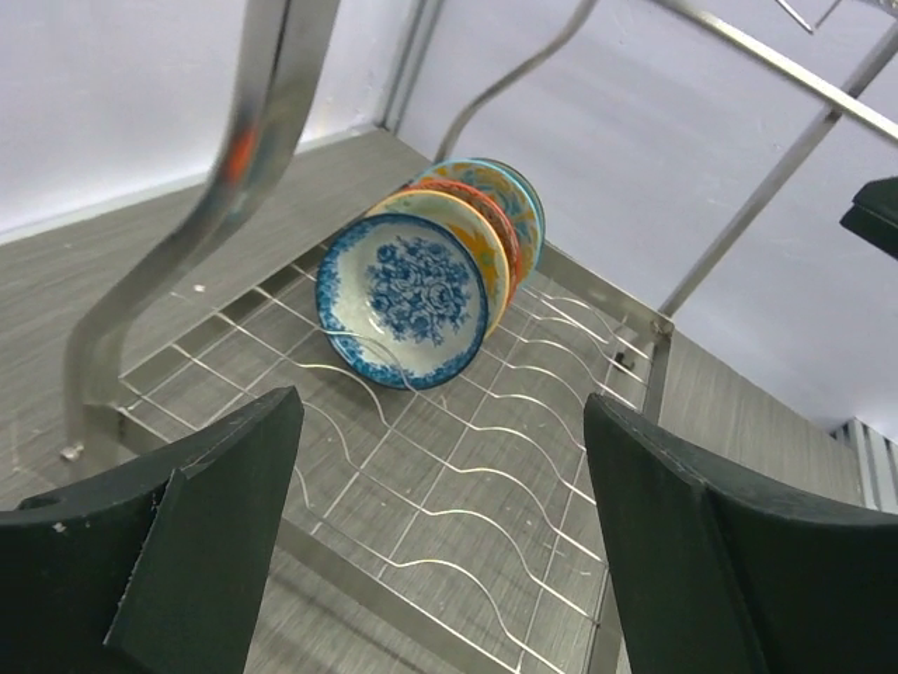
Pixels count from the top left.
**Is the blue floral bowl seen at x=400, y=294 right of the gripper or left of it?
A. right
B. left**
B

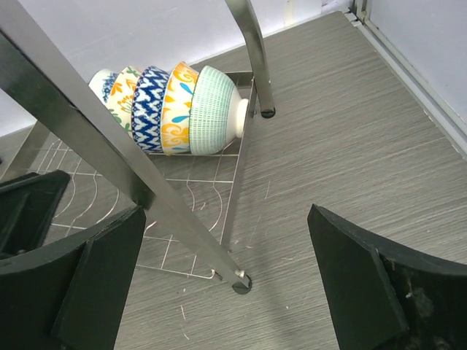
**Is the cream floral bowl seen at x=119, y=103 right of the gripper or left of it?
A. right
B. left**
B

